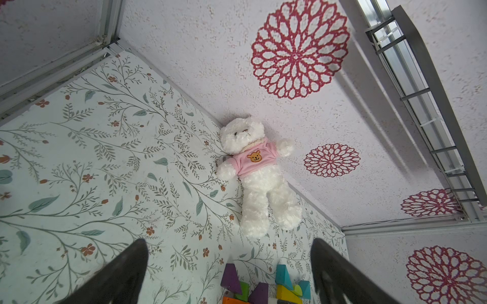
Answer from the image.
Which way should I jog the tool to line it up with the plush bear at <246, 143>, left or right? Answer in a sentence. -> The plush bear at <246, 143> is positioned to the gripper's right.
What is the depth value of the plush bear at <246, 143>? Answer in a sentence. -> The picture puts the plush bear at <246, 143> at a depth of 46.1 centimeters.
Compute the lateral displacement of the pink shirt at <259, 156> from the center of the fingertips. Answer in a sentence. -> The side offset from the fingertips to the pink shirt at <259, 156> works out to 7.4 centimeters to the right.
Tell me how much farther the gripper must advance to line up with the pink shirt at <259, 156>. Answer in a sentence. -> Counting only the direction the gripper points, the pink shirt at <259, 156> is ahead of the jaw tips by 34.2 centimeters.
